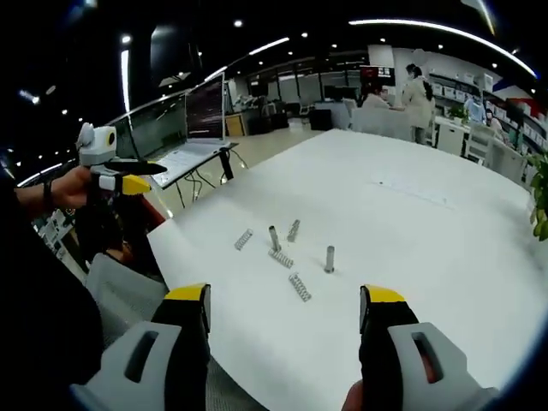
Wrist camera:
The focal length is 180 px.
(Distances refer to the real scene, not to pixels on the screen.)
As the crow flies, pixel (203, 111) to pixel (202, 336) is 70.2 cm.
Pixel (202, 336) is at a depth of 6.5 cm.
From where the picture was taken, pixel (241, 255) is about 36.5 cm away.
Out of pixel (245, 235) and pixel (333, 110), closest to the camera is pixel (245, 235).
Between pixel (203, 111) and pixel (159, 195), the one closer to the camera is pixel (203, 111).
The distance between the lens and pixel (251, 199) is 54.1 cm.
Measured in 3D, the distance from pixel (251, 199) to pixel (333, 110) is 438.5 cm.
